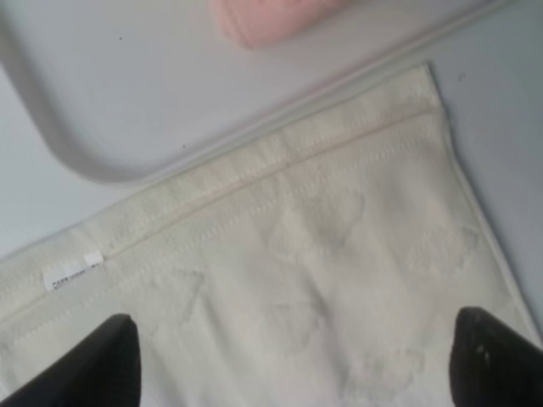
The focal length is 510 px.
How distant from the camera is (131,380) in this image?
115mm

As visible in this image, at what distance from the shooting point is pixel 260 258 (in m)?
0.250

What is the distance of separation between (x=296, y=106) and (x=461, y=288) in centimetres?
12.8

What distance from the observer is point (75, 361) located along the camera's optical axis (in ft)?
0.317

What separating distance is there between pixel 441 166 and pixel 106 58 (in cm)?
17.0

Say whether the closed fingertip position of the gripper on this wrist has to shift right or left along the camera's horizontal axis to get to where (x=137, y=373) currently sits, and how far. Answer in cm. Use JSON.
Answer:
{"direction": "left", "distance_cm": 3.5}

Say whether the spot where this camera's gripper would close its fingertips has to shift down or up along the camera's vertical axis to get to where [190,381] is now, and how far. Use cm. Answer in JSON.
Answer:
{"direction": "down", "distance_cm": 5.5}

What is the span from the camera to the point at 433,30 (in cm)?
26.1

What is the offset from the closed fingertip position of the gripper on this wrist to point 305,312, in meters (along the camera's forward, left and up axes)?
(0.132, -0.011, -0.023)

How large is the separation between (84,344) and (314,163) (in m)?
0.166

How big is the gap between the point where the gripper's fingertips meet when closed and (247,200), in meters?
0.129

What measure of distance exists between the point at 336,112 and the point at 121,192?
109 mm

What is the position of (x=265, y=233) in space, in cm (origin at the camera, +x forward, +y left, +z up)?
(25.0, 0.5, -1.3)

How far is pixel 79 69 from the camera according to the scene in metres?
0.232

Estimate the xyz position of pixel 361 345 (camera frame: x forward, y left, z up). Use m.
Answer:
(0.262, -0.043, -0.071)

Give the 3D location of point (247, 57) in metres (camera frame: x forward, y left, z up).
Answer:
(0.244, 0.014, 0.070)

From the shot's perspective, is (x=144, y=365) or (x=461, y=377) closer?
(x=461, y=377)

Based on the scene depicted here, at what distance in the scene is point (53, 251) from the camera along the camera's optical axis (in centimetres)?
23.7

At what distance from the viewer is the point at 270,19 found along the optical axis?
0.243m

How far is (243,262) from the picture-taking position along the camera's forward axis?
249mm

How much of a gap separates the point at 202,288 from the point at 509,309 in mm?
163

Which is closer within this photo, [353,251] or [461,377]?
[461,377]

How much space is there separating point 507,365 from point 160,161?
18.1 cm

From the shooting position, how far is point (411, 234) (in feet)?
0.864
